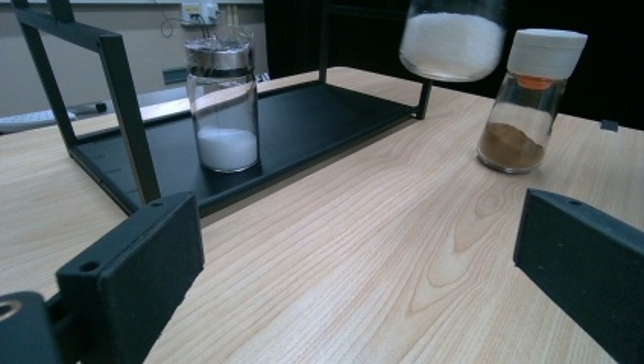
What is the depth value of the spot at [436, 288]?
About 0.232 meters
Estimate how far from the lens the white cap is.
About 0.328 meters
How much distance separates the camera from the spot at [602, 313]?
About 0.072 meters
